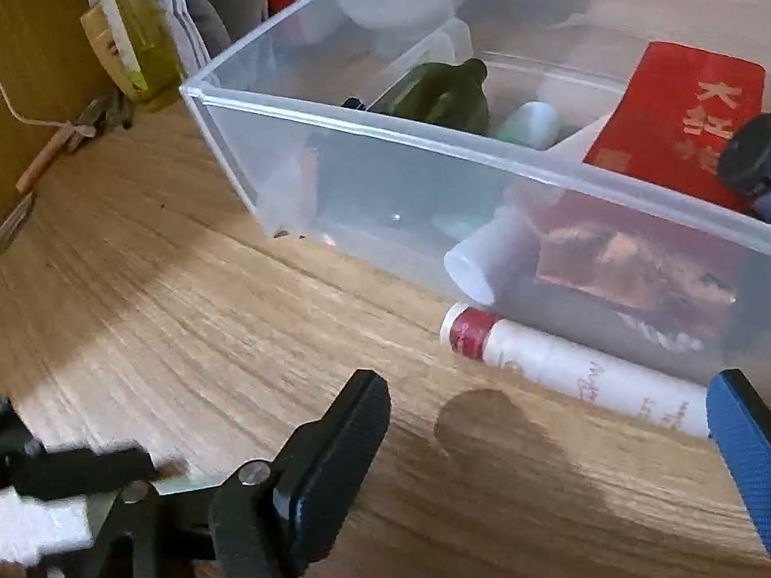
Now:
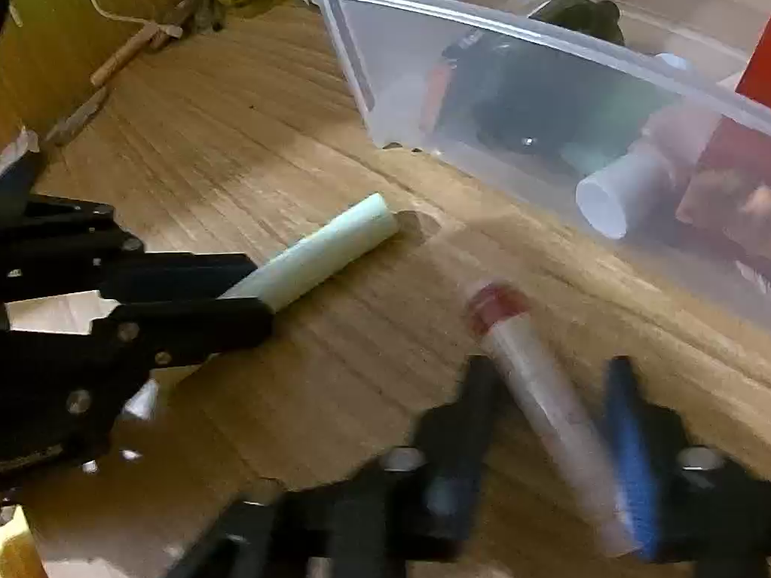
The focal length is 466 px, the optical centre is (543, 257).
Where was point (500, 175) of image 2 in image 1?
[385, 253]
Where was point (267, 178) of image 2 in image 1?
[182, 276]
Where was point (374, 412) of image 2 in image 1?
hidden
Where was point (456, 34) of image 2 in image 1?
[309, 130]
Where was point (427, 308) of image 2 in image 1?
[335, 391]
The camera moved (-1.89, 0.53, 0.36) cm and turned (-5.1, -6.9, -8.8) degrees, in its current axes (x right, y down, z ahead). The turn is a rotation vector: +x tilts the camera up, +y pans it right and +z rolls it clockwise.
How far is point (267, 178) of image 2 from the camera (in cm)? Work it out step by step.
Match in image 1: (182, 276)
Lens distortion: too large to triangulate
Depth by eye ≈ 17.6 cm
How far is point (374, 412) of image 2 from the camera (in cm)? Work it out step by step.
Match in image 1: hidden, so can't triangulate
Depth by eye ≈ 12.4 cm
